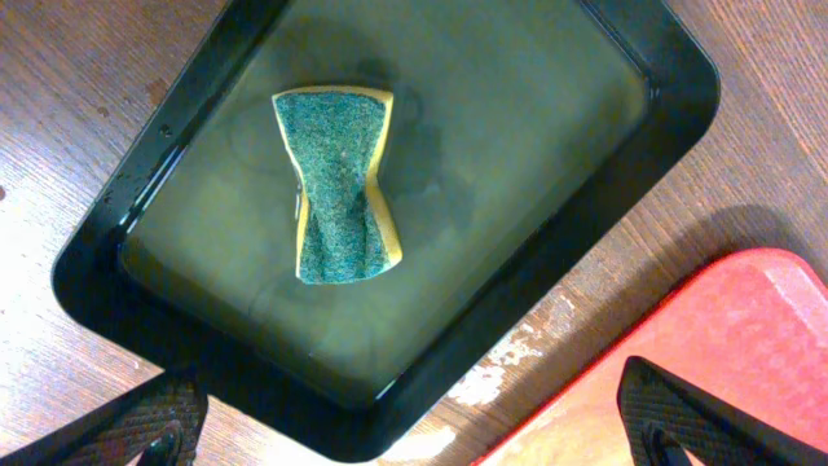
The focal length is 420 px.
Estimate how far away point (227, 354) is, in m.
0.234
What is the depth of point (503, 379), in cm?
27.6
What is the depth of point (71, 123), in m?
0.201
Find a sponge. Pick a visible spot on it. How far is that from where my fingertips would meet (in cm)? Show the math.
Where the fingertips would meet: at (410, 383), depth ~ 9.5 cm
Sponge: at (334, 117), depth ~ 18.0 cm
Forward = object depth - fingertip depth = 18.0 - 9.5 = 8.5 cm
Right of the fingertips ~ -3.4 cm
Down from the fingertips ~ -8.4 cm
Total distance = sqrt(forward**2 + right**2 + down**2) = sqrt(8.5**2 + (-3.4)**2 + (-8.4)**2) = 12.4 cm
